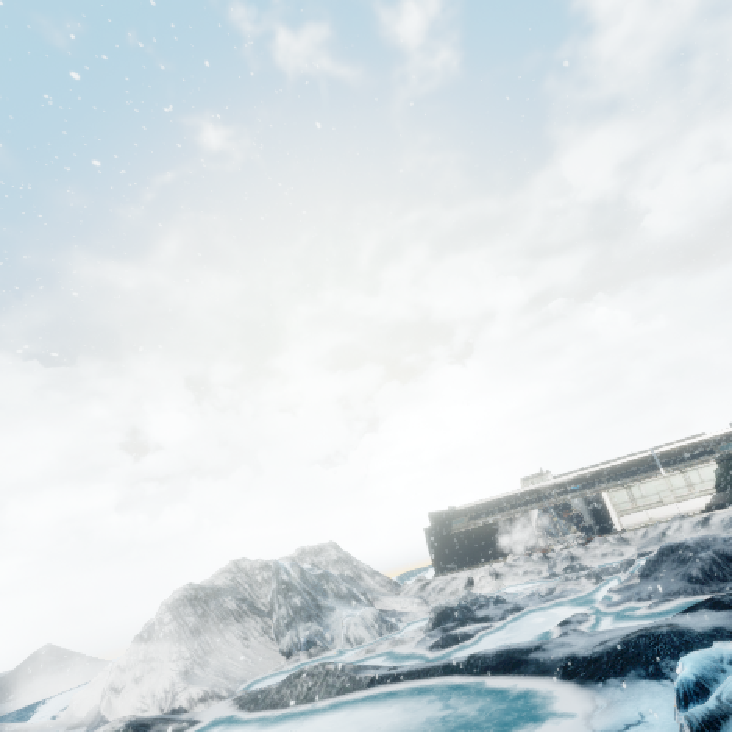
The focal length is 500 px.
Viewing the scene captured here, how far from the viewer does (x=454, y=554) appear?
3924cm

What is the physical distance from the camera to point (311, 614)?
28799 mm

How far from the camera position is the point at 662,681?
35.6 feet

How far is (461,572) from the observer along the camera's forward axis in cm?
3797

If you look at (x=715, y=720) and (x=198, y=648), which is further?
(x=198, y=648)

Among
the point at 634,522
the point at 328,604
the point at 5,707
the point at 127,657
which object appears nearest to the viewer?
the point at 127,657

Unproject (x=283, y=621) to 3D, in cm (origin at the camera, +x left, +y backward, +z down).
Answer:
(485, -2866, 1515)

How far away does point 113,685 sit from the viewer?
77.5 ft

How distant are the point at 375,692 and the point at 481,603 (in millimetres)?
9497

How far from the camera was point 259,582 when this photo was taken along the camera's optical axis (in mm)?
33388

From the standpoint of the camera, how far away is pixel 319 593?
31.4m

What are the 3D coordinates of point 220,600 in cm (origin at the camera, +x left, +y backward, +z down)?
(877, -2962, 1435)

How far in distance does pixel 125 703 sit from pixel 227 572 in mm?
11062

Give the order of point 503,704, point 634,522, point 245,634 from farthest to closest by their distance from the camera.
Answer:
point 634,522 > point 245,634 > point 503,704

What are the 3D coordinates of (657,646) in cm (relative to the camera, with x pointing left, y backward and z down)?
(-702, -1194, 687)

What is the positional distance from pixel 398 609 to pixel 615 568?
44.0ft

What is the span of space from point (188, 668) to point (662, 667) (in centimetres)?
2083

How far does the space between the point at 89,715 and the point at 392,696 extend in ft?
58.9

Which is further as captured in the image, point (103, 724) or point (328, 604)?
point (328, 604)

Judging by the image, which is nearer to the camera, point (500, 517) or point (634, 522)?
point (634, 522)

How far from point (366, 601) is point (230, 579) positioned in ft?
30.1

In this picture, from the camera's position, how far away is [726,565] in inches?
700

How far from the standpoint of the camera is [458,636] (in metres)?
20.1
